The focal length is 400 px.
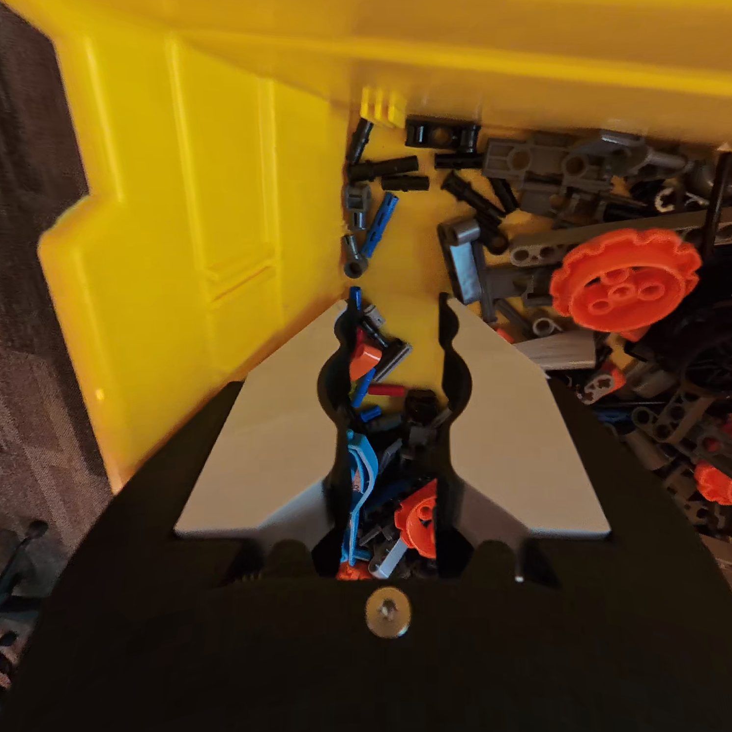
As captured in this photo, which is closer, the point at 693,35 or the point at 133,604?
the point at 693,35

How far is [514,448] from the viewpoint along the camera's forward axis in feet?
0.248

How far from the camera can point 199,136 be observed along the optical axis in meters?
0.071

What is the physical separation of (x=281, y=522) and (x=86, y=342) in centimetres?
4.3

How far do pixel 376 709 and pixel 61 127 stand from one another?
4.097 feet

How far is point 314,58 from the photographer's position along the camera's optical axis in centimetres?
6.3

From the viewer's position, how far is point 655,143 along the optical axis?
0.307 feet

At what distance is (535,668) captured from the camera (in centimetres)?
4.6

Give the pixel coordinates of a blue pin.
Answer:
[382, 218]

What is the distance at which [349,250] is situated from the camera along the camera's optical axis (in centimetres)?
14.4

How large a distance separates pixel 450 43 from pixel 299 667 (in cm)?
7.8

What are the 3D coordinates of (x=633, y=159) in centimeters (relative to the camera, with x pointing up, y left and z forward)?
(5.5, -7.1, 9.3)

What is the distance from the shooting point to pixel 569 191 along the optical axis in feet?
0.382

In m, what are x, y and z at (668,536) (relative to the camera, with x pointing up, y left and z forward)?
(-0.026, -0.048, 0.060)

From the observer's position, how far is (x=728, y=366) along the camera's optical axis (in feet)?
0.348

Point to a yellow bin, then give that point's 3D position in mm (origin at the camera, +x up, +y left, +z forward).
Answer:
(215, 191), at (36, 29, 80)

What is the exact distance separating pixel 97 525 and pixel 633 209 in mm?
152
